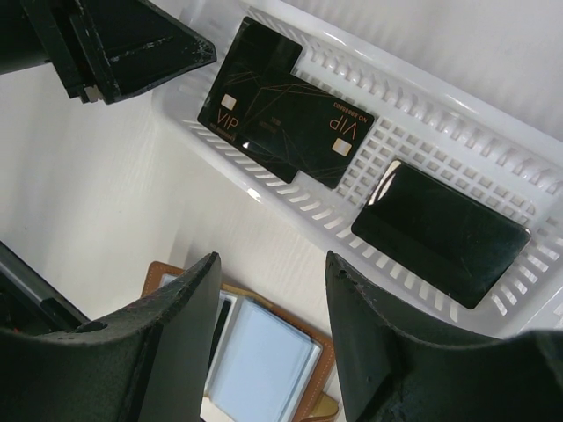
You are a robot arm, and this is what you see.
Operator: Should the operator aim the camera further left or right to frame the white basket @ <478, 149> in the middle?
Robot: right
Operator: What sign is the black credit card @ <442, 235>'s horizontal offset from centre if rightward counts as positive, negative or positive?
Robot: positive
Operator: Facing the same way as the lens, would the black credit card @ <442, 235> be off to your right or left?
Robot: right
